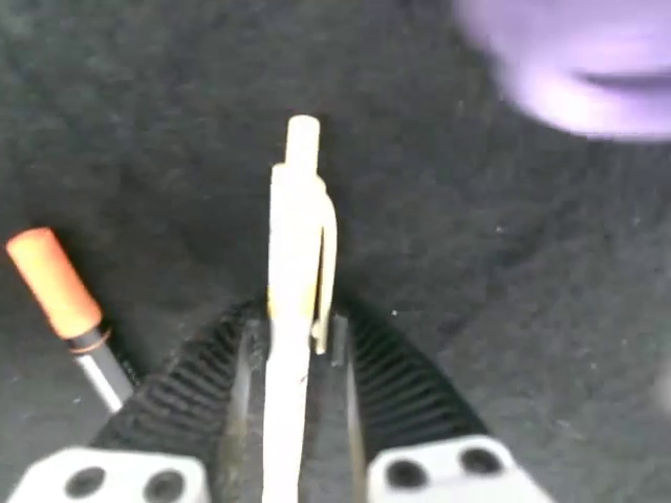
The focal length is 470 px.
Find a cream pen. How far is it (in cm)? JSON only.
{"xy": [299, 240], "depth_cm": 10.3}
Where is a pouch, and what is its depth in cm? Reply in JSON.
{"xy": [587, 53], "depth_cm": 8.5}
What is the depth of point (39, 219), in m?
0.109
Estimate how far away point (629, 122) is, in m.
0.091
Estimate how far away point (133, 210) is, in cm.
10.7
